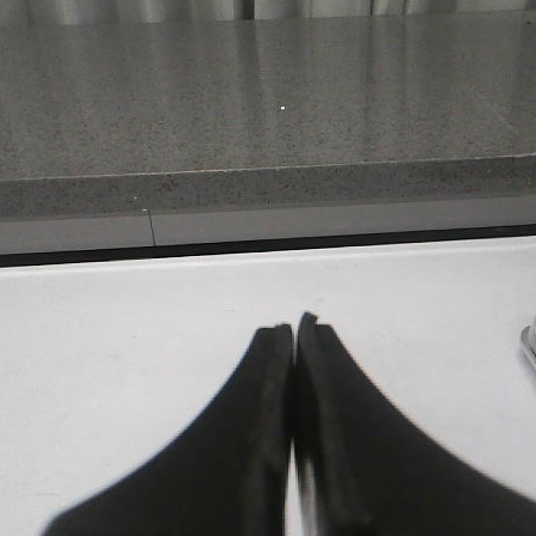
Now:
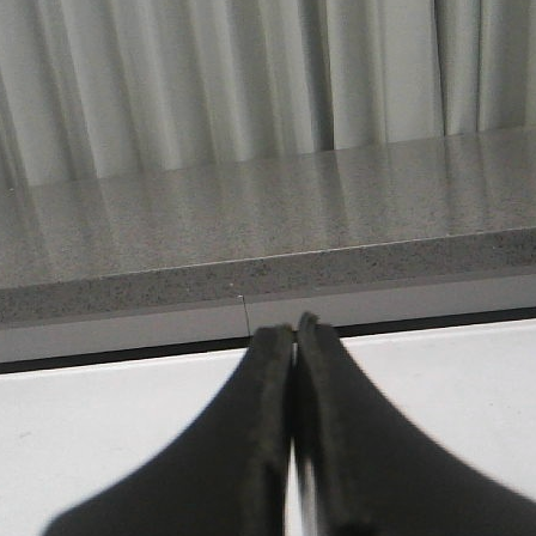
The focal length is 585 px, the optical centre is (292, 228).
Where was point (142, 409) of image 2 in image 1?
[39, 327]
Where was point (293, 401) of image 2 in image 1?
on the gripper
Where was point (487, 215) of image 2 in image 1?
[402, 139]
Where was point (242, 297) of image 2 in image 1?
[146, 210]
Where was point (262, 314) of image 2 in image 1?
[168, 226]
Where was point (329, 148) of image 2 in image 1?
[249, 17]
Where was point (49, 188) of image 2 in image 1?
out of view
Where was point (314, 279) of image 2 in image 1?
[223, 197]
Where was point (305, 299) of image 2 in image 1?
[212, 214]
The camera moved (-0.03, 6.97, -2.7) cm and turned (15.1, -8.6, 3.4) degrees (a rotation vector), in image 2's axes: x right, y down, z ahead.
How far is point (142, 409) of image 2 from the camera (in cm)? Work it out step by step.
In image 1: (39, 327)
Lens distortion: small
With the camera's turn undone = (39, 327) rotated by (-15.1, 8.6, -3.4) degrees = (132, 500)
Parallax in y = 500 - 409 = 91 px
Pixels from centre = 500 - 228 = 272 px
Depth = (focal length × move down - pixels from centre × move ahead) / parallax = (585 × 6.97 - 272 × (-2.7)) / 91 = (4077.45 - (-734.4)) / 91 = 4811.85 / 91 = 52.9 cm
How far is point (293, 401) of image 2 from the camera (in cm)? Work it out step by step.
In image 1: it moves with the camera, so can't triangulate
Estimated depth ≈ 10.9 cm
